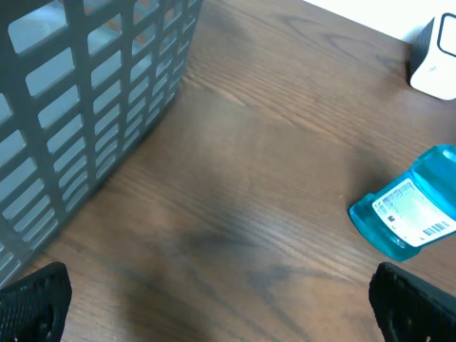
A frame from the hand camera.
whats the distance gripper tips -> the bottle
~0.252 m.

